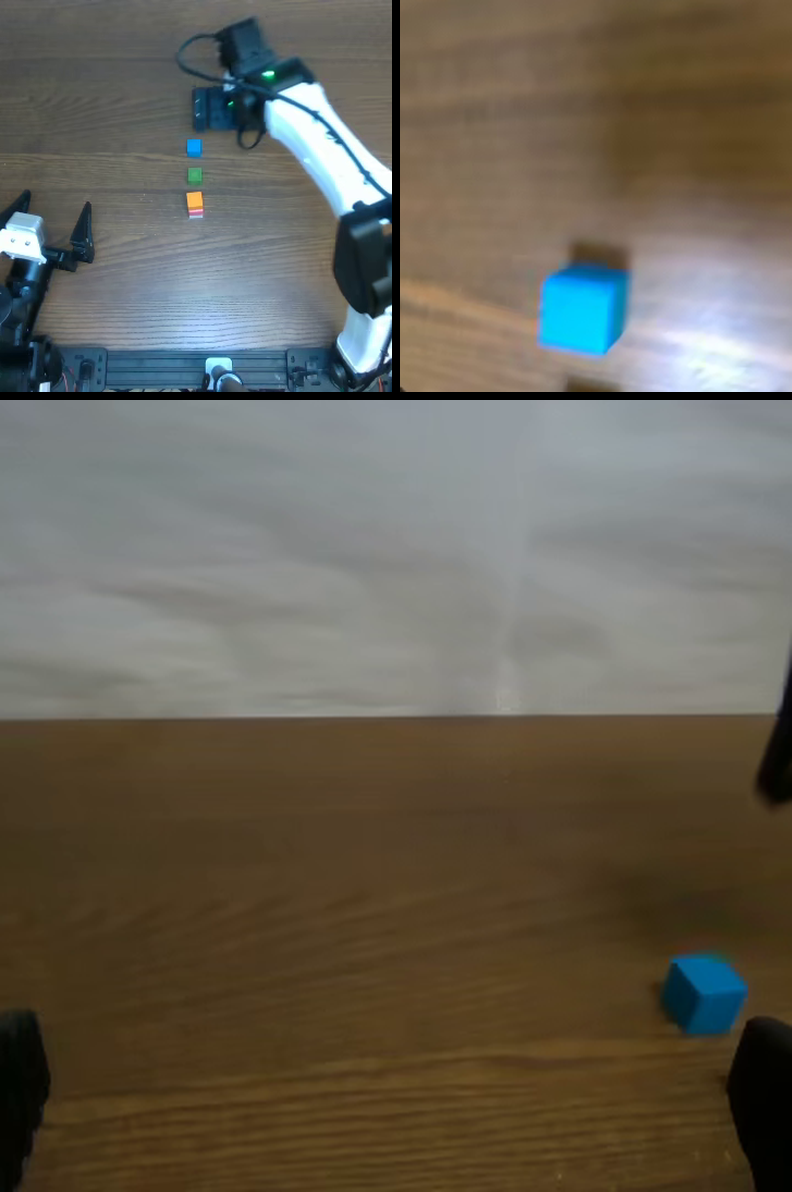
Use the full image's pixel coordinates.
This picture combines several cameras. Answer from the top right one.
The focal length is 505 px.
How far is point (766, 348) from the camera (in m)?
0.199
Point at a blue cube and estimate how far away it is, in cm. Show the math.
Pixel: (580, 308)
Edges: (575, 353), (588, 266)
Span in the image = sqrt((588 - 575)^2 + (353 - 266)^2) = 88 px
True span ≈ 3.4 cm
Distance from the camera = focal length * true span / span in the image = 505 * 3.4 / 88 = 19.5 cm
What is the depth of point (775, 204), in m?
0.192
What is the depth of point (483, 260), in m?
0.219
